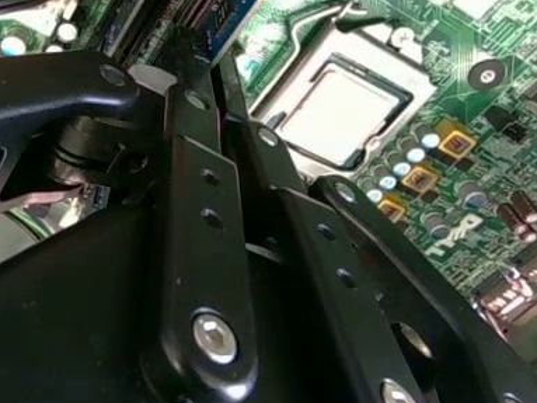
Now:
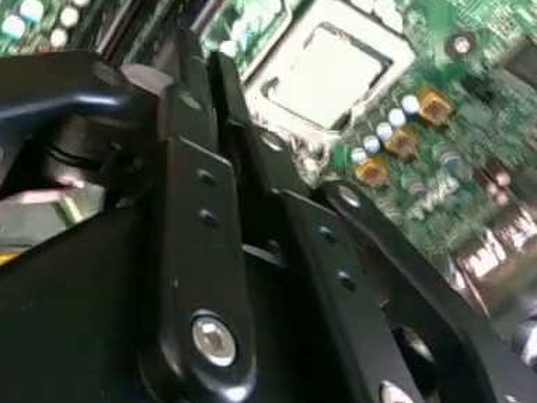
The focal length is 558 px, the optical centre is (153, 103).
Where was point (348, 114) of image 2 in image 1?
[362, 150]
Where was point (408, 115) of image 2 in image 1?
[428, 151]
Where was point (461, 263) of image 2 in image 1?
[486, 304]
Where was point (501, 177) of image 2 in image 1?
[528, 214]
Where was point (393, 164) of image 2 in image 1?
[411, 201]
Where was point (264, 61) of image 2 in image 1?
[270, 94]
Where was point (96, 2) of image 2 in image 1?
[83, 37]
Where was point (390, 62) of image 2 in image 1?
[408, 95]
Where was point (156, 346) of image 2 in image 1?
on the gripper
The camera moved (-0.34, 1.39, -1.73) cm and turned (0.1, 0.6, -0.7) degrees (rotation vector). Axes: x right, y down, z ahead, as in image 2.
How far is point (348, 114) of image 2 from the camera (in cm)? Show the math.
In image 1: (362, 150)
Lens distortion: small
Without the rotation = (362, 150) rotated by (-0.1, -0.6, 0.7) degrees = (355, 153)
Shift in y = 153 − 114 = 39 px
Pixels from centre = 153 − 103 = 50 px
Depth = (focal length × move down − pixels from centre × move ahead) / shift = (558 × 1.39 − 50 × (-1.73)) / 39 = (775.62 − (-86.5)) / 39 = 862.12 / 39 = 22.1 cm
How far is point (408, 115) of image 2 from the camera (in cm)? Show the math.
In image 1: (428, 151)
Lens distortion: small
Without the rotation = (428, 151) rotated by (-0.1, -0.6, 0.7) degrees = (420, 155)
Shift in y = 155 − 115 = 40 px
Pixels from centre = 155 − 103 = 52 px
Depth = (focal length × move down − pixels from centre × move ahead) / shift = (558 × 1.39 − 52 × (-1.73)) / 40 = (775.62 − (-89.96)) / 40 = 865.58 / 40 = 21.6 cm
